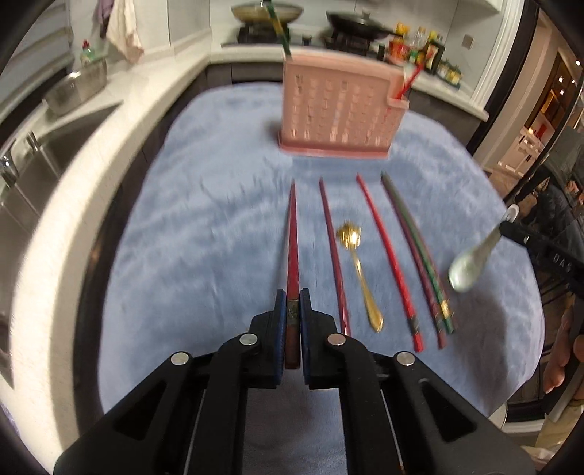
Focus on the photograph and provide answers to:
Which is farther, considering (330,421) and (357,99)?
(357,99)

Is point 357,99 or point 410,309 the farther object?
point 357,99

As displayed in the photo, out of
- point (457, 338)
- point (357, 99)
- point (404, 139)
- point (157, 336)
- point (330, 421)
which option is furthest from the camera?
point (404, 139)

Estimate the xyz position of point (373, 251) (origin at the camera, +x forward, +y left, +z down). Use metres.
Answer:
(0.242, -0.092, 0.016)

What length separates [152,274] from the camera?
0.649ft

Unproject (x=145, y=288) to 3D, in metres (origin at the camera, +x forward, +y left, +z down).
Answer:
(0.189, 0.150, 0.052)

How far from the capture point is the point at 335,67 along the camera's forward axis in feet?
0.681

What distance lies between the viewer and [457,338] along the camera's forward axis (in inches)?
7.47

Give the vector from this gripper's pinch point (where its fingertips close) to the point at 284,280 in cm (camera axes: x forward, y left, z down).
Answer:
(8.4, 0.8, 0.7)

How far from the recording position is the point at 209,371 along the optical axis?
0.200 ft

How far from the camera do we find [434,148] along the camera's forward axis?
15.01 inches

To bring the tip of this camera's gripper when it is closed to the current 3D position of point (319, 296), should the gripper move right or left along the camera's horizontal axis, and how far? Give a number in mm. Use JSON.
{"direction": "right", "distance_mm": 26}

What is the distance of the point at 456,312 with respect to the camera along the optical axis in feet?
0.679

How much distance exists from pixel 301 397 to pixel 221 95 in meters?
0.579

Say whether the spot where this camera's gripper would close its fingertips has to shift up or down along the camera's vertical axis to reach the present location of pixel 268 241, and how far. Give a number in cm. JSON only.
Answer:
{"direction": "up", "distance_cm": 3.0}

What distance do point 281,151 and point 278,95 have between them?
23.7 centimetres

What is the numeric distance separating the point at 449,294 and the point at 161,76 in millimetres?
757

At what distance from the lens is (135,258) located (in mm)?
211

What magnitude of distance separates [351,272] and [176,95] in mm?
521

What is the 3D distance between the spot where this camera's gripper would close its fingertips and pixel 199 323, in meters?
0.107

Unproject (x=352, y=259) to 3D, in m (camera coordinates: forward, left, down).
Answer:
(0.235, -0.064, 0.024)

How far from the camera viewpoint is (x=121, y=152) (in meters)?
0.245

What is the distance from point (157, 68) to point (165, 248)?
0.660 metres

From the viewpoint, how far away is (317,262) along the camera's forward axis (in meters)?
0.228

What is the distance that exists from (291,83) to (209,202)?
180 millimetres

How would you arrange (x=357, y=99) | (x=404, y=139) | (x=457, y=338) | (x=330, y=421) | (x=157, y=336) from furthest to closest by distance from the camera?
1. (x=404, y=139)
2. (x=357, y=99)
3. (x=457, y=338)
4. (x=157, y=336)
5. (x=330, y=421)

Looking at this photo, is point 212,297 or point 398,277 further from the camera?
point 398,277
